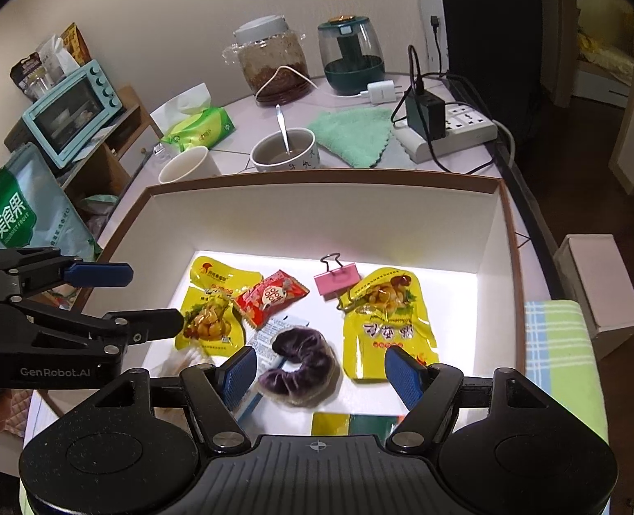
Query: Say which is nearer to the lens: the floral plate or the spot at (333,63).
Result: I'd need a view that shows the floral plate, and this one doesn't.
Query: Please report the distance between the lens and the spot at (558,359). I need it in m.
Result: 0.195 m
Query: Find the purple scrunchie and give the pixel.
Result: (305,366)
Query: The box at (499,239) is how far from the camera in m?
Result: 0.182 m
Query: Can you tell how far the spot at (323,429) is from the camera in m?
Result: 0.208 m
